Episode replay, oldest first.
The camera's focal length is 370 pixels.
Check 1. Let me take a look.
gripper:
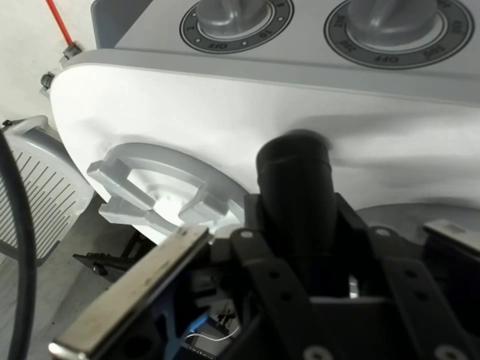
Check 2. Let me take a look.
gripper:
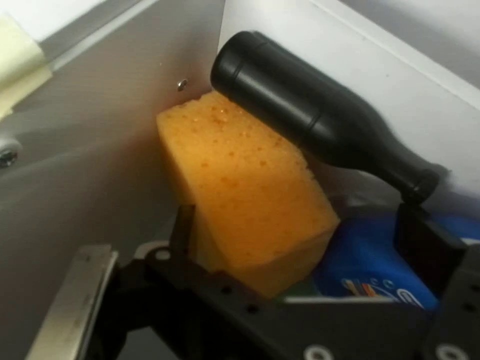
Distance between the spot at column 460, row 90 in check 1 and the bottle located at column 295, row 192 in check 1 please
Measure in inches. That's roughly 2.6 inches.
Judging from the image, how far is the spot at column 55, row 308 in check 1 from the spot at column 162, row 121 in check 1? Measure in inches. roughly 92.4 inches
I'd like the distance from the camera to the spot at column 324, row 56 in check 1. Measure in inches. 6.0 inches.
